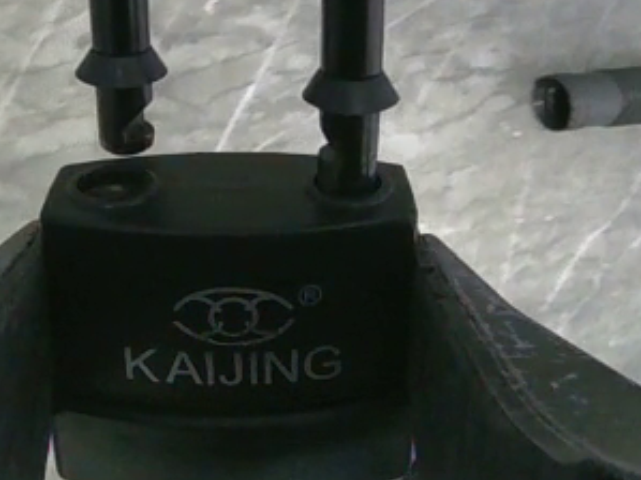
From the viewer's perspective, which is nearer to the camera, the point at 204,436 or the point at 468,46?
the point at 204,436

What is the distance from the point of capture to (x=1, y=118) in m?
0.276

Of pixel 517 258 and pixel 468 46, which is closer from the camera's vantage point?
pixel 468 46

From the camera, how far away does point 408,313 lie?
0.133 metres

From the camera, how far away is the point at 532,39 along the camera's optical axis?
0.378 m

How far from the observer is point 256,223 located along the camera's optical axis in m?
0.125

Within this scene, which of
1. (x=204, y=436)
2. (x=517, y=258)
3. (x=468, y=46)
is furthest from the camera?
(x=517, y=258)

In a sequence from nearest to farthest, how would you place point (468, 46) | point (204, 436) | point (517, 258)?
1. point (204, 436)
2. point (468, 46)
3. point (517, 258)

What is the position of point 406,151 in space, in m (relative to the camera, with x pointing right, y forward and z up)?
(0.034, 0.371, 0.036)

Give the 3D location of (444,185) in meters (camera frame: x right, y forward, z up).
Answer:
(0.052, 0.391, 0.024)

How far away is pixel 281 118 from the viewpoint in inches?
13.03

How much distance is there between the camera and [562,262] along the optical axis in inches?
18.12

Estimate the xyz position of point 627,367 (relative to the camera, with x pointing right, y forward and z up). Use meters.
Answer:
(0.172, 0.539, -0.070)

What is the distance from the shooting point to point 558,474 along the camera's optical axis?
71 mm

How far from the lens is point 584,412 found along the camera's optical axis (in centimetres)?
8.1

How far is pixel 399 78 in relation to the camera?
0.350 metres

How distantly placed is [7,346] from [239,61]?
0.216m

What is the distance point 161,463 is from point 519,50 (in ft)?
0.933

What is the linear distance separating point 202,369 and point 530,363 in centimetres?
5.2

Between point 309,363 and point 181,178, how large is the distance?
33 mm

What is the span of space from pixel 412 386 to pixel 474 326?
0.121ft

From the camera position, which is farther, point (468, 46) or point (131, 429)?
point (468, 46)
